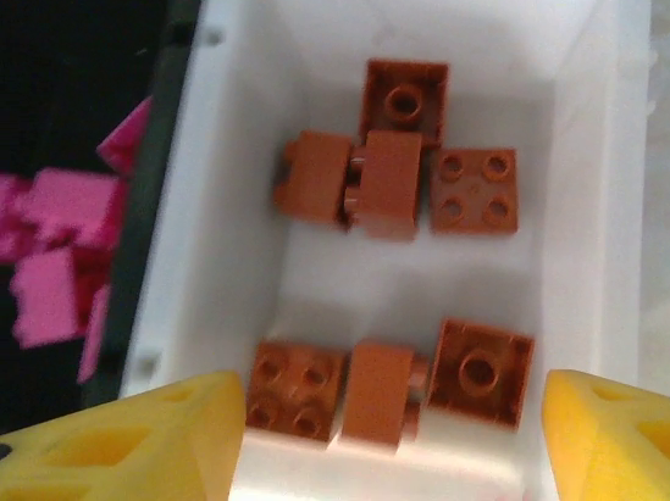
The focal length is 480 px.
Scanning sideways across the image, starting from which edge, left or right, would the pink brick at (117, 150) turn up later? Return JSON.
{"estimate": "right"}
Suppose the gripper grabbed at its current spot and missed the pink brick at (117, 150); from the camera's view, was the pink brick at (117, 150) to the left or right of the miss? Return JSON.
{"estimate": "left"}
